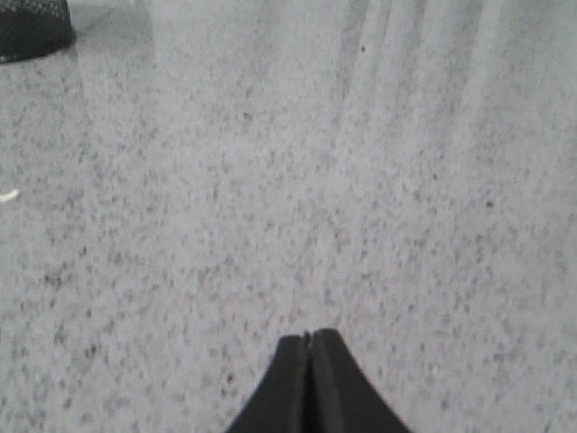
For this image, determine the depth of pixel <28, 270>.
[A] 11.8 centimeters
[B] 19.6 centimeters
[B]
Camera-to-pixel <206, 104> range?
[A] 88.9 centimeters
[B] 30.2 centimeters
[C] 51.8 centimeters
[B]
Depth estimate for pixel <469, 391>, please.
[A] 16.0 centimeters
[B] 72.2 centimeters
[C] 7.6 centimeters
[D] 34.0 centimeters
[A]
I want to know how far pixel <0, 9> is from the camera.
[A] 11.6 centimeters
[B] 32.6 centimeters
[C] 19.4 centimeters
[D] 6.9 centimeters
[B]
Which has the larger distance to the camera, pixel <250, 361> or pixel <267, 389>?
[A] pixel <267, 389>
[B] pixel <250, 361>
[B]
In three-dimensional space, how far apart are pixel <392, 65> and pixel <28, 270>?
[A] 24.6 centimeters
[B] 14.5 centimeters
[A]
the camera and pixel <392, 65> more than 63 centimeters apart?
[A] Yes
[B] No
[B]
